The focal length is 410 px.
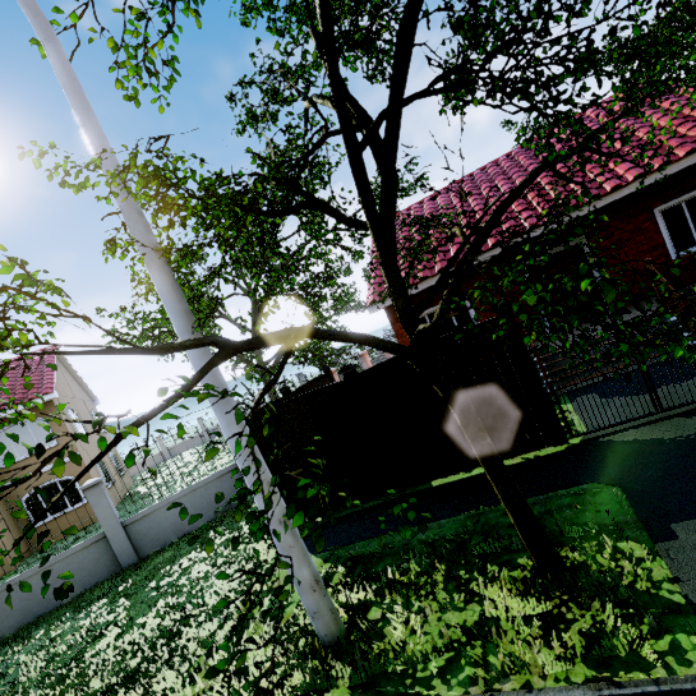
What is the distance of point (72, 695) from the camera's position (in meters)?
5.99

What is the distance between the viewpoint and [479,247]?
3982 millimetres

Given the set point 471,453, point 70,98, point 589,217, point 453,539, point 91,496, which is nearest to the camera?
point 589,217

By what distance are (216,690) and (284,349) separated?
29.4m

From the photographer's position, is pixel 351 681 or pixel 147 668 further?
pixel 147 668

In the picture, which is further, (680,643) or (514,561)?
(514,561)

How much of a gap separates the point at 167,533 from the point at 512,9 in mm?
13070

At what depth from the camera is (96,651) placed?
729 cm

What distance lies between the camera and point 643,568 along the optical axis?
12.0 ft

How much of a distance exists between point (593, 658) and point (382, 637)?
7.08 feet

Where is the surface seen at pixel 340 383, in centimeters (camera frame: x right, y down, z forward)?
(-12, 69, 770)

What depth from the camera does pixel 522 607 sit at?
12.8 ft

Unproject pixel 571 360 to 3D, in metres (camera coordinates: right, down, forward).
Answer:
(1.57, 0.09, 2.77)

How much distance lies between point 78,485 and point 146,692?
1742cm

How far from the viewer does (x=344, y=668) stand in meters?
4.00

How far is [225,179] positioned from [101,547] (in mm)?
11061

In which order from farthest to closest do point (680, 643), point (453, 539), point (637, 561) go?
point (453, 539)
point (637, 561)
point (680, 643)

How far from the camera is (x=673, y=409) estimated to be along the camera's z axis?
5970mm

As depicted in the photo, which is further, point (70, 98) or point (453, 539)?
point (453, 539)

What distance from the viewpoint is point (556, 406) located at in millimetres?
8184

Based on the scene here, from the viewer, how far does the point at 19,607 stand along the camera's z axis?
33.5 feet

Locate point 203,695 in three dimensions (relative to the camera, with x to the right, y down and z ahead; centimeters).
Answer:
(-161, 392, 453)

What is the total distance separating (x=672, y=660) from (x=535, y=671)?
102cm
